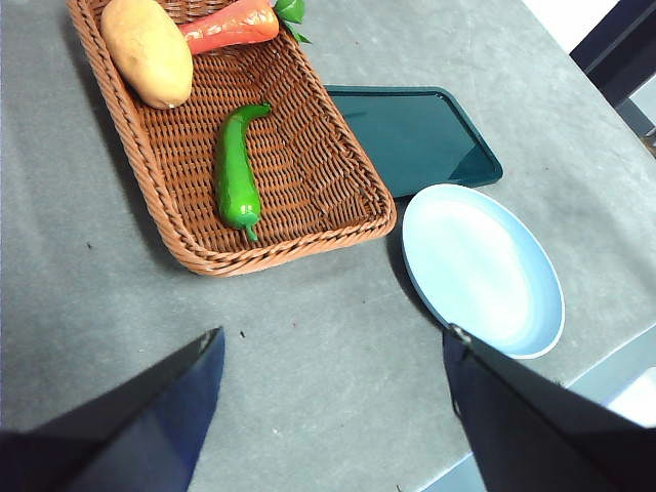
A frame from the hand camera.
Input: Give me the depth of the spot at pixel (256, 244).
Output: 371 millimetres.
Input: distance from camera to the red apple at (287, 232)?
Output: I don't see any red apple in this image.
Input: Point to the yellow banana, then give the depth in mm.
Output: No yellow banana in view, so I can't say.
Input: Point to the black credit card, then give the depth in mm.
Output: I'd need a view that shows the black credit card, and this one doesn't.
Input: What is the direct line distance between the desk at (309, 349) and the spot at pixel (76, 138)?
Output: 243 millimetres.
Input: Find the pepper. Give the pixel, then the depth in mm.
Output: (235, 171), 361 millimetres
